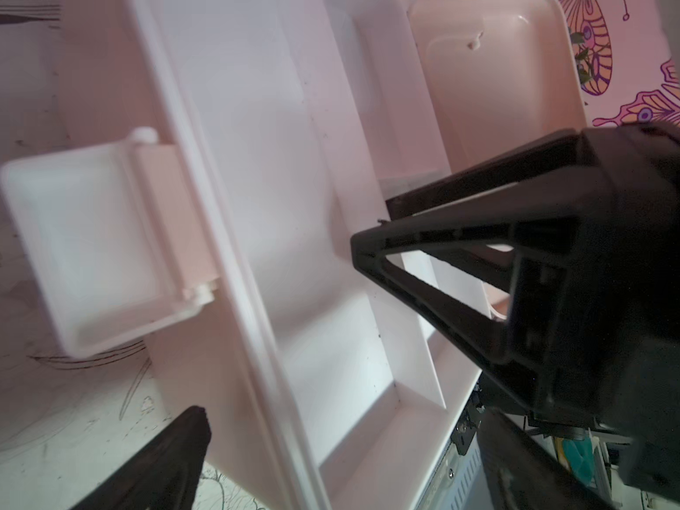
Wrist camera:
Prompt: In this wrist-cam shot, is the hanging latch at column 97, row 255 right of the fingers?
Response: No

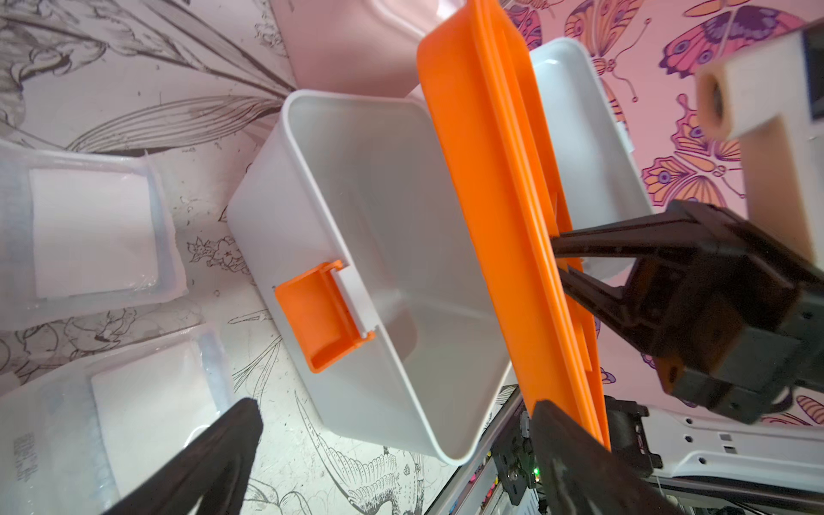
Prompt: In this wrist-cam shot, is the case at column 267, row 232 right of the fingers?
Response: No

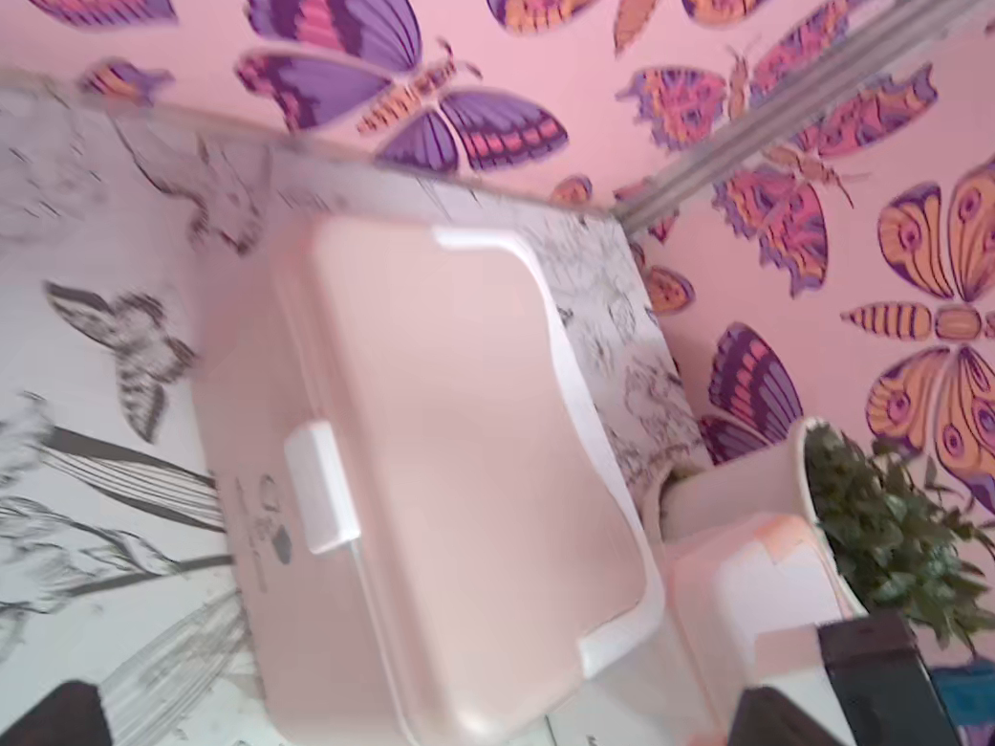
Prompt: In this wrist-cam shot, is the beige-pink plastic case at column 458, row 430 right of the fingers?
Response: Yes

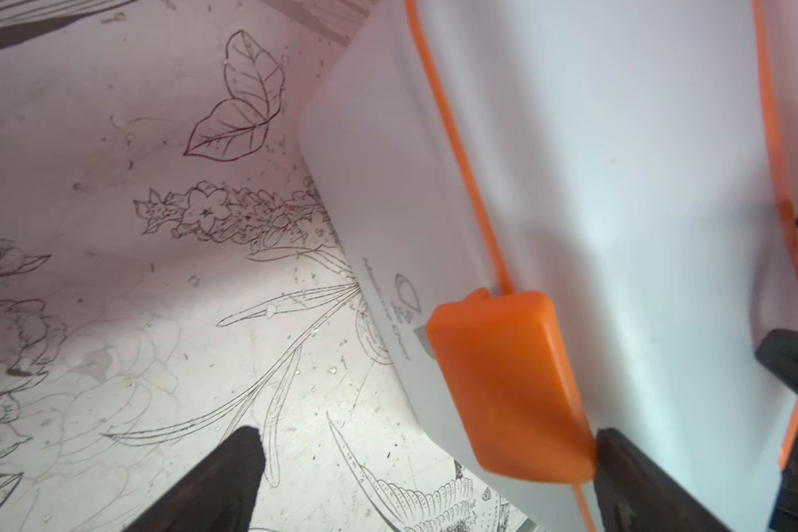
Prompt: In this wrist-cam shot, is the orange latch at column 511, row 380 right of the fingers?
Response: Yes

